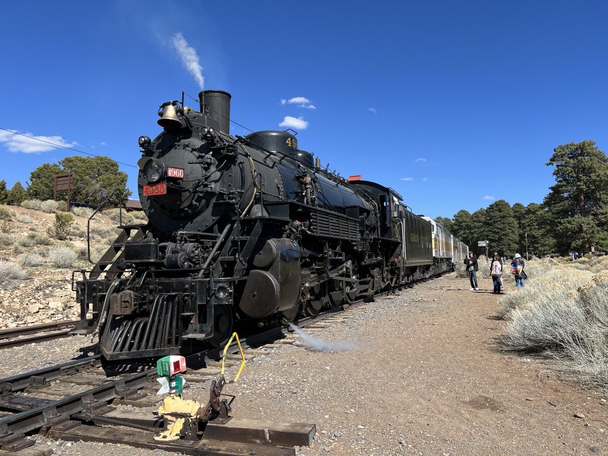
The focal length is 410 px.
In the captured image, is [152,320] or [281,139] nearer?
[152,320]

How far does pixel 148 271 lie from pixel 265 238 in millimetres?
1892

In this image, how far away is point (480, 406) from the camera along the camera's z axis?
4262mm

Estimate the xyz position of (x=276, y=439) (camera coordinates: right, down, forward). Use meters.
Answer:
(-0.22, 1.75, 3.42)

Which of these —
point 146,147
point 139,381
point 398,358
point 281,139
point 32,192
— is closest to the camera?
point 139,381

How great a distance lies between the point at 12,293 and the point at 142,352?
32.4ft

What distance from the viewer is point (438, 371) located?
550cm

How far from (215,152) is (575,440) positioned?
600cm

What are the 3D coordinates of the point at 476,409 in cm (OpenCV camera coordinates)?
(174, 183, 415)

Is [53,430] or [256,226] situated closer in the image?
[53,430]

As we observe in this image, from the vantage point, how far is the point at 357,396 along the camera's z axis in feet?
15.1

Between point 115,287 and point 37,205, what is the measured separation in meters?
32.3

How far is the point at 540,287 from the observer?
34.1 feet

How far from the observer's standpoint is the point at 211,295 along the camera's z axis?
574 cm

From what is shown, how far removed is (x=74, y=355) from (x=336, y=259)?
549 centimetres

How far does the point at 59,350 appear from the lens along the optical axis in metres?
7.40

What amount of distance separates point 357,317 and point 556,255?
62.0 metres

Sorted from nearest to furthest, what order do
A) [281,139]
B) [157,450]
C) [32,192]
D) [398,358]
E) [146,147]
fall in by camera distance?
[157,450], [398,358], [146,147], [281,139], [32,192]

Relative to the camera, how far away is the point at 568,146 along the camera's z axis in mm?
34656

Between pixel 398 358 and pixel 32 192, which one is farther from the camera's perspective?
pixel 32 192

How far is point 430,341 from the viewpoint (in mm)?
7465

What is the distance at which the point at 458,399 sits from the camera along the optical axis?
4477 mm

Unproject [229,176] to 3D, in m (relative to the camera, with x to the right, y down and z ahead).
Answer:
(-1.26, -0.87, 6.98)
